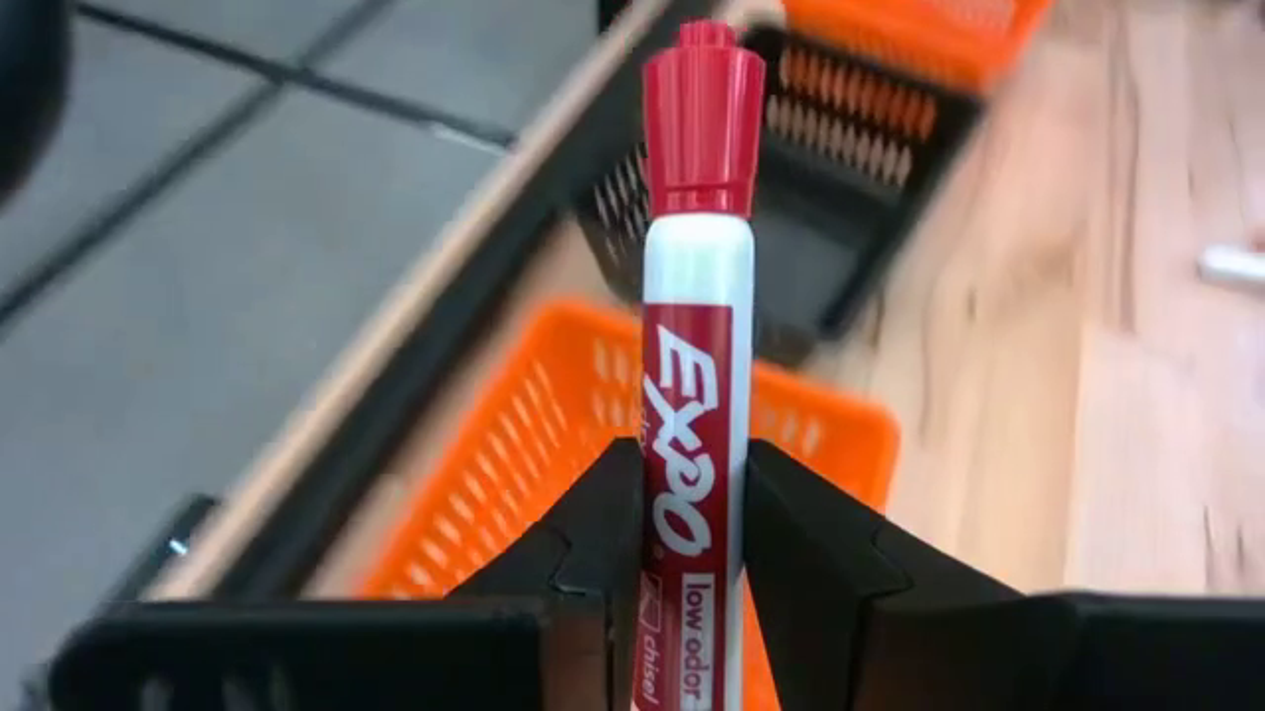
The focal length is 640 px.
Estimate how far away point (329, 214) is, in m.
1.486
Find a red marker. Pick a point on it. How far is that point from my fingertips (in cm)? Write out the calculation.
Where the fingertips would meet: at (696, 473), depth ≈ 11.0 cm
Red marker: at (704, 76), depth ≈ 8.8 cm
Ahead = object depth - fingertip depth = 8.8 - 11.0 = -2.2 cm
Right of the fingertips ≈ -0.1 cm
Down from the fingertips ≈ -5.9 cm
Distance = sqrt(ahead^2 + right^2 + down^2) = sqrt((-2.2)^2 + (-0.1)^2 + (-5.9)^2) = 6.3 cm
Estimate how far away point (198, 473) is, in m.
1.134
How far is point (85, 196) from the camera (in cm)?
152.1
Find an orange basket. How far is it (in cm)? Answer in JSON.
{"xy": [560, 405], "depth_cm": 21.6}
